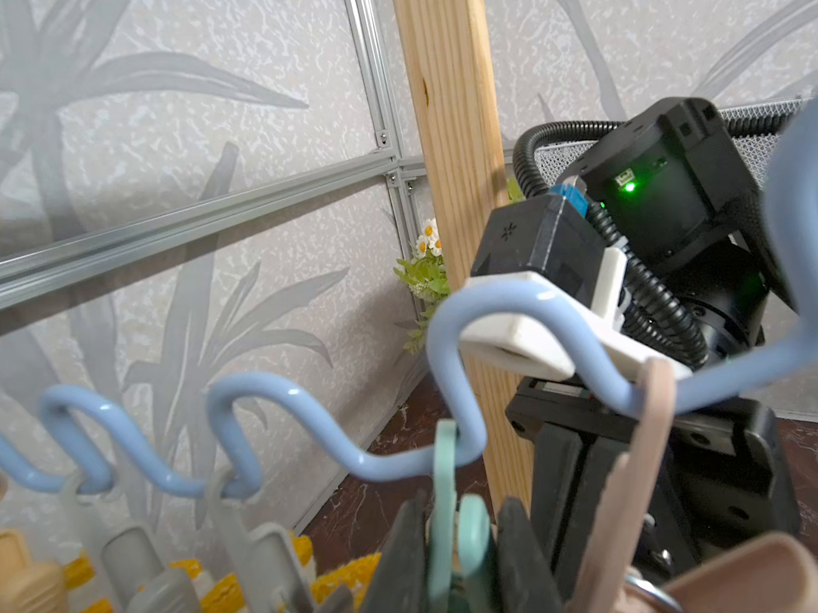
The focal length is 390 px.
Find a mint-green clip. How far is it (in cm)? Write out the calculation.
Position in the image: (444, 495)
Edges: (429, 534), (491, 534)
Size in pixels = 491 − 429 = 62 px
Physical size ≈ 1.2 cm
Depth = focal length × physical size / size in pixels = 390 × 1.2 / 62 = 7.5 cm
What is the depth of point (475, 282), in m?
0.12
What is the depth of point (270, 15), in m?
0.49
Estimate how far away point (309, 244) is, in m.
0.56
